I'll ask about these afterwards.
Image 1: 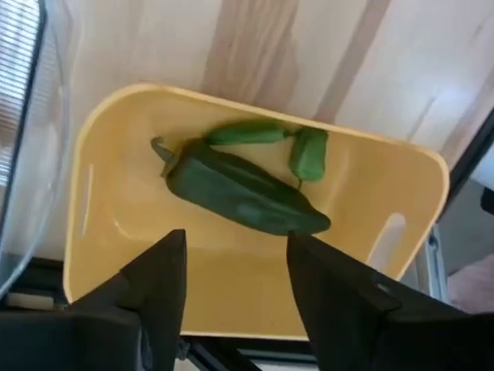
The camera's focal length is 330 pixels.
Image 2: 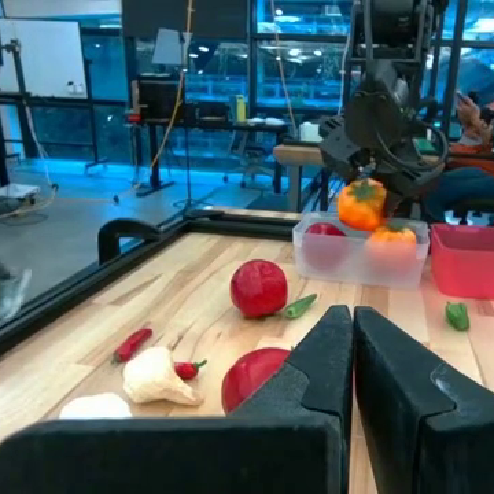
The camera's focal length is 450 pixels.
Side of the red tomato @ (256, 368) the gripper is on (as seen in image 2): right
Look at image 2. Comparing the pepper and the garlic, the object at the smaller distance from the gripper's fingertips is the garlic.
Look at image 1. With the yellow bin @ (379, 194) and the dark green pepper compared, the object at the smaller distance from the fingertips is the dark green pepper.
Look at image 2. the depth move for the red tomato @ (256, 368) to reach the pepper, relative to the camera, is farther
